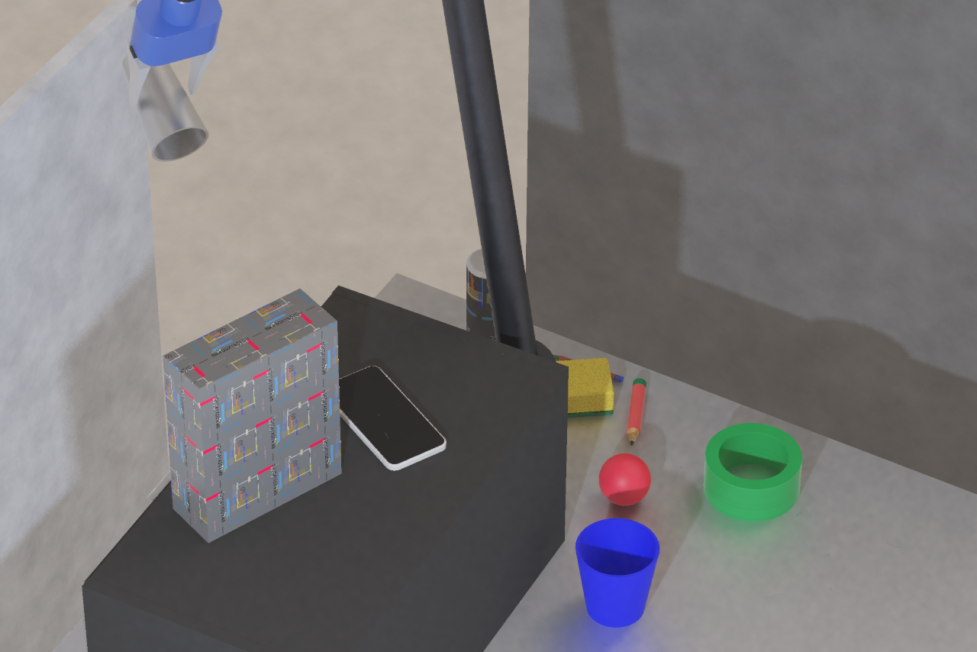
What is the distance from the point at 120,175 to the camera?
467.8cm

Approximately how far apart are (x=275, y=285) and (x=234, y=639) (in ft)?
6.22

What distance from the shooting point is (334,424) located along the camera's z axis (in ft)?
12.93

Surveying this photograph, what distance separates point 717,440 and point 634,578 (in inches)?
10.47

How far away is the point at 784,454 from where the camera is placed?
14.175 ft

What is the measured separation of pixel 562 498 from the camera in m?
4.22

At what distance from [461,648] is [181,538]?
34.0 cm

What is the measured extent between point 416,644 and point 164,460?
1.14 m

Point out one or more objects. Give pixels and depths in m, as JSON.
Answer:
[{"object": "marker", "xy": [636, 409], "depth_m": 4.403}, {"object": "ball", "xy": [624, 479], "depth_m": 4.272}]

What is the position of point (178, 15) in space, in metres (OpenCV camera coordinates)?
(-0.321, -0.322, 4.135)

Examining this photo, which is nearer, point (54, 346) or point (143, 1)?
point (143, 1)

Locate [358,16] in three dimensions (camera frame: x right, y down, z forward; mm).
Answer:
(-201, -479, 6158)

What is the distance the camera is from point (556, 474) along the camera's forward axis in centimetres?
417.7

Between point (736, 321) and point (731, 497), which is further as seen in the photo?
point (736, 321)

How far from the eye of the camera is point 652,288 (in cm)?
488.0

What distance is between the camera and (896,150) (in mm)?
4543

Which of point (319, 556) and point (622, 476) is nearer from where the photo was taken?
point (319, 556)

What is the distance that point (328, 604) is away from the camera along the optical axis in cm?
385.5
